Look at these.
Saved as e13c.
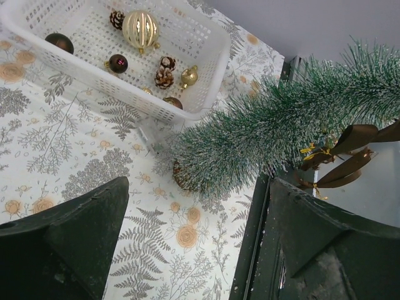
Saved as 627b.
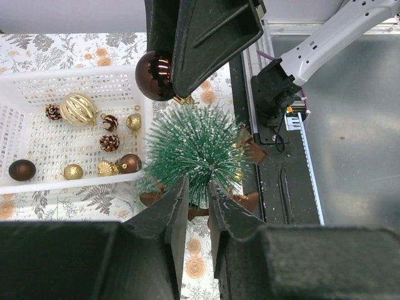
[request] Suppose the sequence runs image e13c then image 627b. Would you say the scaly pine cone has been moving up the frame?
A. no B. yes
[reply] A
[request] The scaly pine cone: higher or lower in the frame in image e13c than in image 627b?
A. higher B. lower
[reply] A
